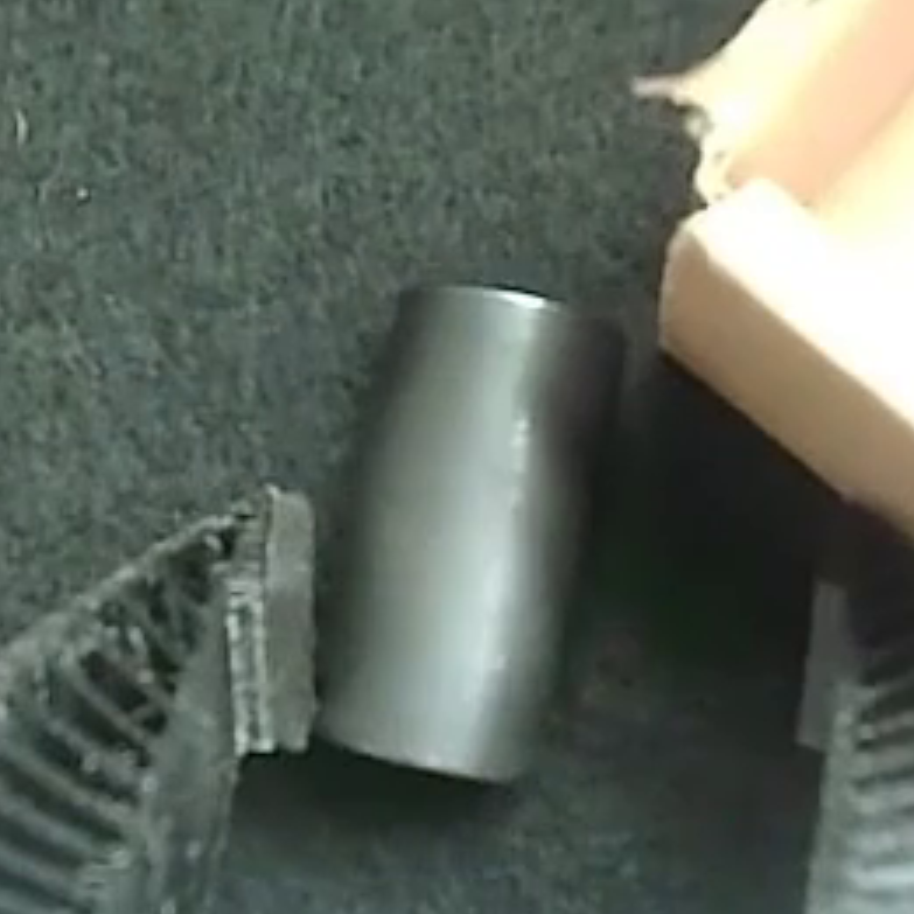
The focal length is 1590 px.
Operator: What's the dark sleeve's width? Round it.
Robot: 2 cm
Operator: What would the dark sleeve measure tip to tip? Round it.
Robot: 4 cm
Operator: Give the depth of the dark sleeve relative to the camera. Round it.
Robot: 12 cm
